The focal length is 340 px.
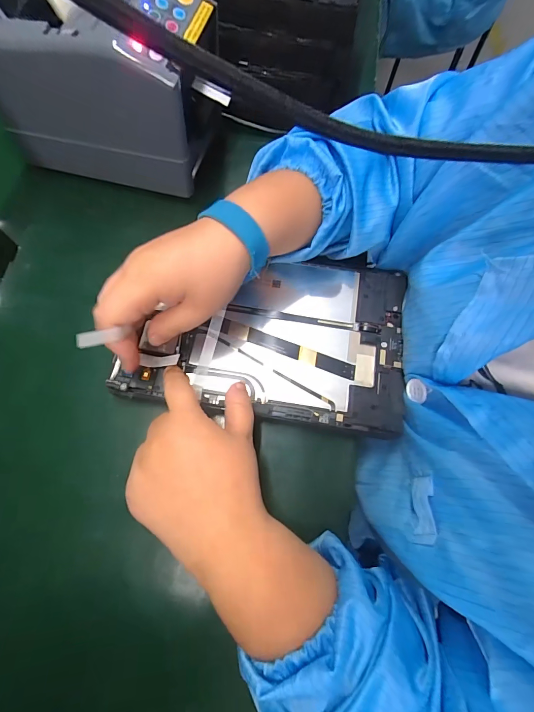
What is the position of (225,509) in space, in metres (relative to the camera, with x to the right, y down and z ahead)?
(-0.024, 0.090, 0.200)

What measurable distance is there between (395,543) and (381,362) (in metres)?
0.132

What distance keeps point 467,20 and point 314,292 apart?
106.4 cm

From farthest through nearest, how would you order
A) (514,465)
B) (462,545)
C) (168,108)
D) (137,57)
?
(168,108)
(137,57)
(462,545)
(514,465)

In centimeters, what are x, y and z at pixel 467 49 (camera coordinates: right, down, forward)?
(56.3, -85.9, 95.9)

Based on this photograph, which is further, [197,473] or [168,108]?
[168,108]

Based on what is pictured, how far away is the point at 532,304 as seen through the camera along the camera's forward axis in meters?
0.175

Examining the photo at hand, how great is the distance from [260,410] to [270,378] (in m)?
0.029

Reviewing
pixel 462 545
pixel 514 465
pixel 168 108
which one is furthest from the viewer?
pixel 168 108

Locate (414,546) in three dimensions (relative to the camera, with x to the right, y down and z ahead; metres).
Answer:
(0.094, 0.121, 0.218)

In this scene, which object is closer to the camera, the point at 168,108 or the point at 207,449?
the point at 207,449

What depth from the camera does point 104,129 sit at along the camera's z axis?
1.014 feet

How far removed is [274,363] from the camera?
0.934 ft

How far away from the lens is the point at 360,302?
30.1 cm

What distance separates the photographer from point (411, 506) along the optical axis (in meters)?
0.234

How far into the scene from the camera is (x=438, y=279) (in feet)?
0.789

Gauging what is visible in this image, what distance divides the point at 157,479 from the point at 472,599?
0.181 meters

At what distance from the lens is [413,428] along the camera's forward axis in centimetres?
25.2

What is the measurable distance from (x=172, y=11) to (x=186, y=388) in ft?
0.964

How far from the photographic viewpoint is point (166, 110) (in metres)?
0.277

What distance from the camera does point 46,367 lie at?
30.1 cm

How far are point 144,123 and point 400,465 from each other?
1.154 feet

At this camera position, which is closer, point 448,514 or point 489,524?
point 489,524
